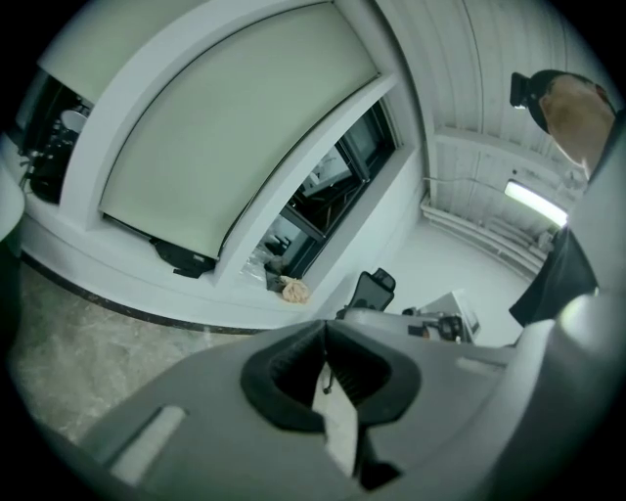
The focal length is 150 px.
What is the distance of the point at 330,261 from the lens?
51.62 inches

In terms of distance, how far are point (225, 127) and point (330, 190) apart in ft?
3.966

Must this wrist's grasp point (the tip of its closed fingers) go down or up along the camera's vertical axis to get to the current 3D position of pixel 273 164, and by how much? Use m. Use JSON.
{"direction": "up", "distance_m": 0.521}

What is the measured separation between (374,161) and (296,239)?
1.232 m

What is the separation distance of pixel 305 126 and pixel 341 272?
1.221 meters

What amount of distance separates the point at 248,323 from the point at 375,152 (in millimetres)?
2144

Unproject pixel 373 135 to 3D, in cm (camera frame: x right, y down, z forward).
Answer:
(62.7, -127.0, 138.1)

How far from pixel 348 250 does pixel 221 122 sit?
125.2 centimetres

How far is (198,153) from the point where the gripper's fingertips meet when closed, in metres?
0.831

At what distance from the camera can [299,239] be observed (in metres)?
1.606

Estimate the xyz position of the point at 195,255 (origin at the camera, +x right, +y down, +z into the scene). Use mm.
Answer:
(-662, 48, 661)

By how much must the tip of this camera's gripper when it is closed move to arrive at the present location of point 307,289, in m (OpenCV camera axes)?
(-0.099, 0.323, 1.173)

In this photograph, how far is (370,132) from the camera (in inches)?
52.93

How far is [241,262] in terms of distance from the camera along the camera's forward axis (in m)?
0.739

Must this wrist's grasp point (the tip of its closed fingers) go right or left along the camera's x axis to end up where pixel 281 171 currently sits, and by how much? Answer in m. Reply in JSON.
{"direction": "left", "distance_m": 0.211}

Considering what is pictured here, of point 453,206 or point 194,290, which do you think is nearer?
point 194,290

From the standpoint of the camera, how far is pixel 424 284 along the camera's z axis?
194.6 centimetres

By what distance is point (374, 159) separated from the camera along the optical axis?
1.469 meters

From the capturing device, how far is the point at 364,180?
1.362 m

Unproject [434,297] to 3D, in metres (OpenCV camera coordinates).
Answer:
(1.733, 0.757, 1.787)

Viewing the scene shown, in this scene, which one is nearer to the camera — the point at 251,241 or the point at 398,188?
the point at 251,241

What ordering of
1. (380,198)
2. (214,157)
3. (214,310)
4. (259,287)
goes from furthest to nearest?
(380,198) > (259,287) > (214,310) > (214,157)

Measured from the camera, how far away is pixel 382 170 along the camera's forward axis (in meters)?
1.359

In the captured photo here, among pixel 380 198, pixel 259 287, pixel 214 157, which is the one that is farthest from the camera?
pixel 380 198

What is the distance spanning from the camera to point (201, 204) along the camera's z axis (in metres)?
0.611

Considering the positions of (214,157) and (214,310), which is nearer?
(214,157)

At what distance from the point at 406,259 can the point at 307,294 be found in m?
1.849
